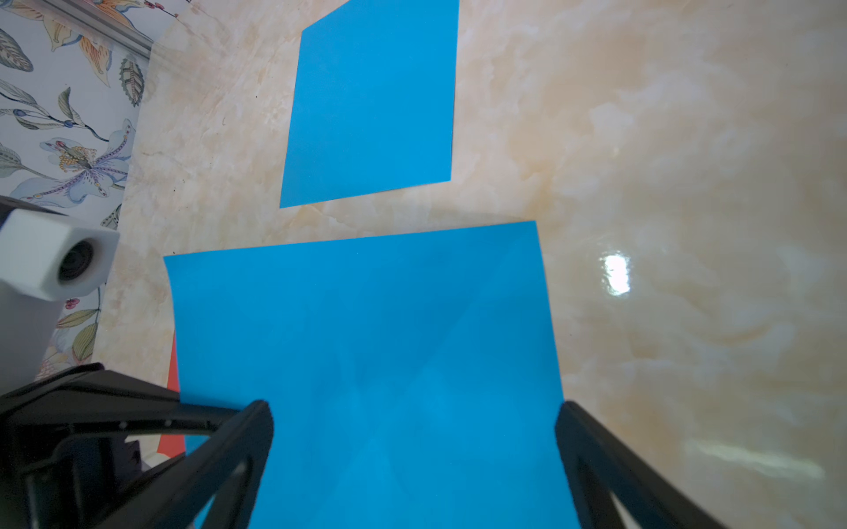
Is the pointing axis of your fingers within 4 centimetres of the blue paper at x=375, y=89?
No
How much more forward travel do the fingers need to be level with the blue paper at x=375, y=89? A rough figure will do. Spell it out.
Twenty-two centimetres
